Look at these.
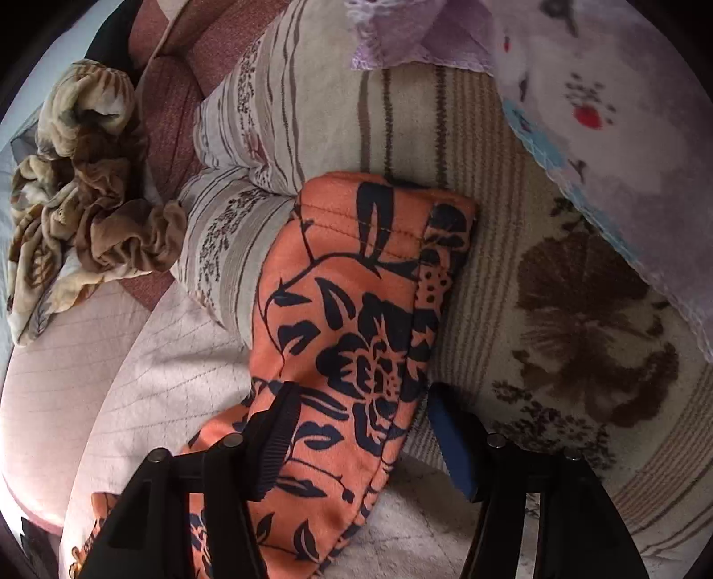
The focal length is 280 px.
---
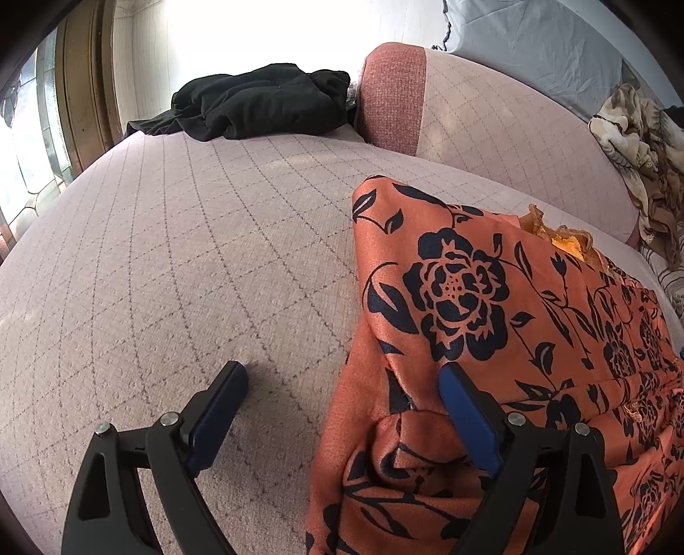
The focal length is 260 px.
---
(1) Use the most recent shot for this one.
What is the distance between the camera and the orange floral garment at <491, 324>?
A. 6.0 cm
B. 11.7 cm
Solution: B.
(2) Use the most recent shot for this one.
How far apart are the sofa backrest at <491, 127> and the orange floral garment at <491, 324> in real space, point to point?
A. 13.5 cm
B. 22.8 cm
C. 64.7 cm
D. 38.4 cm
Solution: D.
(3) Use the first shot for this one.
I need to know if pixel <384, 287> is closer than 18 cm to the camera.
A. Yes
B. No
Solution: A.
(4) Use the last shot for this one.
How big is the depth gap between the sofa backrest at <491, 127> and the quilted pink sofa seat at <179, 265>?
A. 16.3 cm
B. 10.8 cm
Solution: A.
